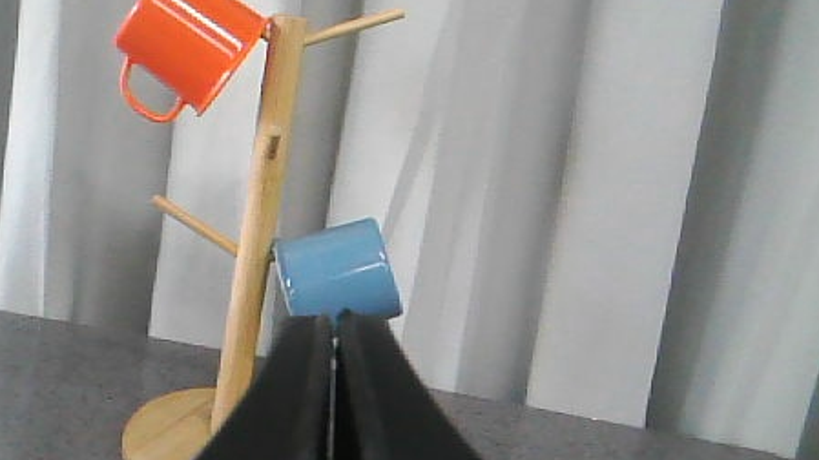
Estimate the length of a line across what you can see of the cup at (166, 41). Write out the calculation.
Physical size ≈ 6.8 cm
Opposite edges: (129, 16), (227, 81)
Size in the image = sqrt((227 - 129)^2 + (81 - 16)^2) = 118 px
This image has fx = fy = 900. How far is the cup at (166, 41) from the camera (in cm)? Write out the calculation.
Depth = focal length * physical size / size in the image = 900 * 6.8 / 118 = 51.9 cm
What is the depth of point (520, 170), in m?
0.709
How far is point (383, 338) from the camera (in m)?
0.104
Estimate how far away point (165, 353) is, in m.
0.725
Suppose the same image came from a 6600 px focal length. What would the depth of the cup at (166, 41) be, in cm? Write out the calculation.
Depth = focal length * physical size / size in the image = 6600 * 6.8 / 118 = 380.3 cm
